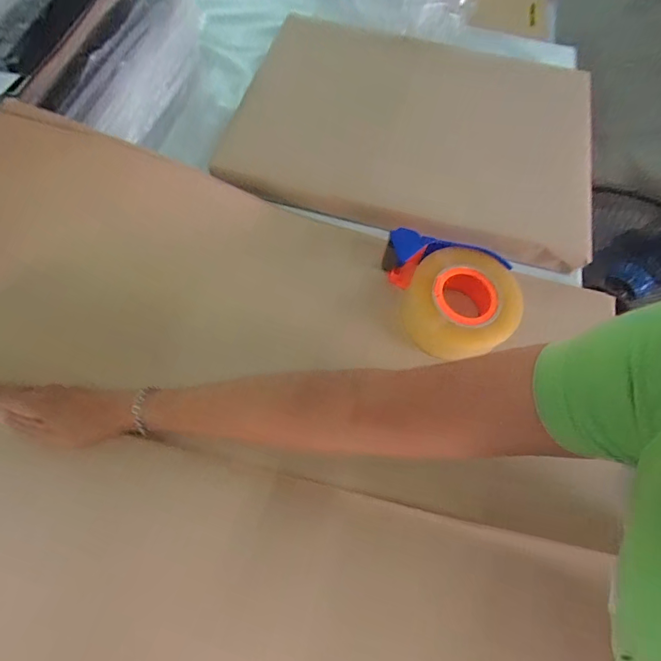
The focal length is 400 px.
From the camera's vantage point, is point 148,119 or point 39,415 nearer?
point 39,415

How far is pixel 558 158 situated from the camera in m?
0.87

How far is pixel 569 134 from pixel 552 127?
53mm

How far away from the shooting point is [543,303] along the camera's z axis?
537 mm

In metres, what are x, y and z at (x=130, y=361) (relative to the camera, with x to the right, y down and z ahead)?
(-0.233, 0.036, 0.471)

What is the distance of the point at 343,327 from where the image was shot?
1.703 ft

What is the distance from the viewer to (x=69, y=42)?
434 mm

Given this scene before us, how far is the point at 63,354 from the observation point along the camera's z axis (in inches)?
17.83

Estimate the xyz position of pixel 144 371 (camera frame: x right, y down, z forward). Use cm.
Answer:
(-21.8, 4.8, 47.5)

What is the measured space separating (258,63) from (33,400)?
626mm

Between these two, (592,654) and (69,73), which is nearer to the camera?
(592,654)

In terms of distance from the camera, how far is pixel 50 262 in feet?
1.42

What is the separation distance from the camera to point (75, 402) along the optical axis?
1.275ft

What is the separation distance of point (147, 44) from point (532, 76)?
0.57m

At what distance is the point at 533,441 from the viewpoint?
0.27m

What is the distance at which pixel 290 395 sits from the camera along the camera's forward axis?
13.55 inches

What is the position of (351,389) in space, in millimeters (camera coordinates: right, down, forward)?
(17, 48, 328)

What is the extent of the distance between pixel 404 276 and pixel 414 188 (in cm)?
52.4

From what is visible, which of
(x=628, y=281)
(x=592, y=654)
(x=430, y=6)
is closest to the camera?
(x=592, y=654)

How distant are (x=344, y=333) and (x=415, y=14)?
0.59 m

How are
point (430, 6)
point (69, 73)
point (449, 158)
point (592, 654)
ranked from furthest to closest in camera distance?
point (449, 158), point (430, 6), point (69, 73), point (592, 654)

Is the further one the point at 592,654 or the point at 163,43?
the point at 163,43

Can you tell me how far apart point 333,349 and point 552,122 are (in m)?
0.64
